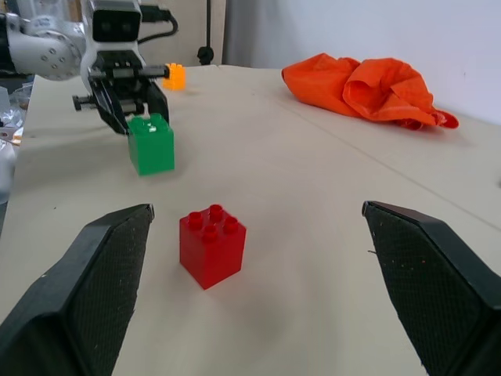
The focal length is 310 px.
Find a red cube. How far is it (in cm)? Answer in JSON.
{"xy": [212, 245], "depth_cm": 18.1}
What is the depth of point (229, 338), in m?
0.168
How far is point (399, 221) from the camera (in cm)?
8.1
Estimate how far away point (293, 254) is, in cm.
23.0
